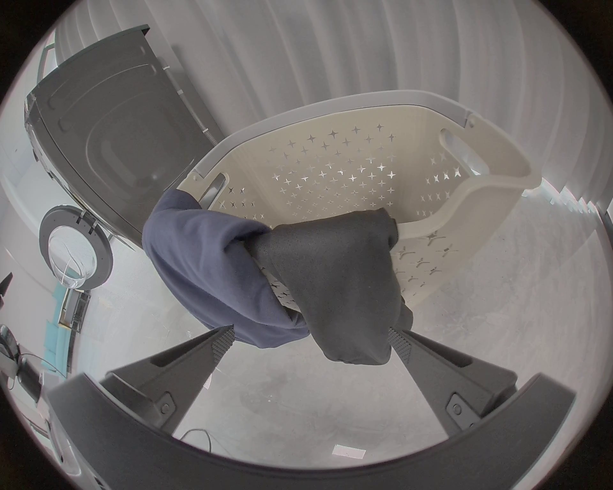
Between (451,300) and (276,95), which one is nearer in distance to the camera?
(451,300)

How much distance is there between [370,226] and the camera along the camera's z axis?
0.092m

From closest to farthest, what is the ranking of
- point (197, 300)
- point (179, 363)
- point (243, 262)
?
point (179, 363) → point (243, 262) → point (197, 300)

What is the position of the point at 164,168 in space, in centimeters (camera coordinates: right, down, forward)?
(-37.5, -20.1, 33.0)

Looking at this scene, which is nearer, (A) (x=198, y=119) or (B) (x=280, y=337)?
(B) (x=280, y=337)

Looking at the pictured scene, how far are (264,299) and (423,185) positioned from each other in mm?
311

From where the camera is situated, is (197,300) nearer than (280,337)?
Yes

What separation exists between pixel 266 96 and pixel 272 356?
768mm

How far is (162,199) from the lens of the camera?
171mm

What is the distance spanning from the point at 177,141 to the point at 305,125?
384mm

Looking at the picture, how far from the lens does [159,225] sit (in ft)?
0.385

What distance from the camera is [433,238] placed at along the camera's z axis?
95 millimetres

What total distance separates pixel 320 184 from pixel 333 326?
0.974 feet

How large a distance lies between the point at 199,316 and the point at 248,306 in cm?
11.7

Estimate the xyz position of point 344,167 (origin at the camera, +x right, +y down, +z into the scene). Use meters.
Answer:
(0.075, -0.155, 0.307)

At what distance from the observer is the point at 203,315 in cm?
17.7

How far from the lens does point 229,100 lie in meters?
0.463

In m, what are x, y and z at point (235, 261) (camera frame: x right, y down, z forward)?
(-0.045, 0.011, 0.100)

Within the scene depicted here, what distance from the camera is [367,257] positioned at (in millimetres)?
97

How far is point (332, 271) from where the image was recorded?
0.105 meters

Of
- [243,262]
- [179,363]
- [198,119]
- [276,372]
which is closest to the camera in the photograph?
[179,363]

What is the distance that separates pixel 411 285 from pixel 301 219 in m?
0.335

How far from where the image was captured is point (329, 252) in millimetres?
99
